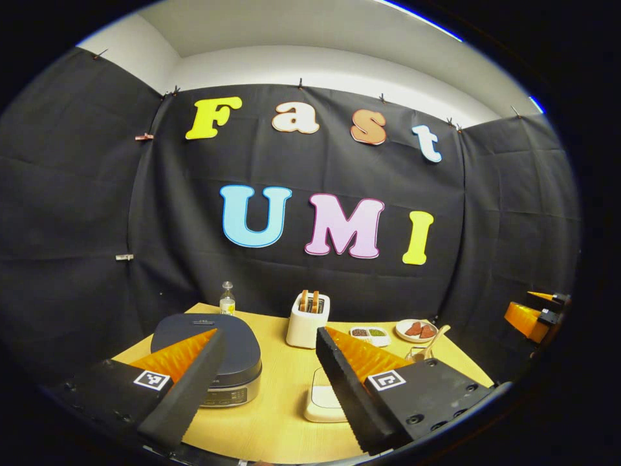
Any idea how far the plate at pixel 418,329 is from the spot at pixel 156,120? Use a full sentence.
The actual distance between the plate at pixel 418,329 and the spot at pixel 156,120 is close to 189.8 cm.
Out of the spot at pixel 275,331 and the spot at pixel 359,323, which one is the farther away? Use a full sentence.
Depth comparison of the spot at pixel 275,331 and the spot at pixel 359,323: the farther is the spot at pixel 359,323.
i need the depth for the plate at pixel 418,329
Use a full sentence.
The camera's distance to the plate at pixel 418,329 comes out to 74.2 cm.
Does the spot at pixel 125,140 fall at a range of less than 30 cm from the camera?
No.
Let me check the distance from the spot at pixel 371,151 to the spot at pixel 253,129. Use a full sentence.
The distance separating the spot at pixel 371,151 and the spot at pixel 253,129 is roughly 60.8 cm.
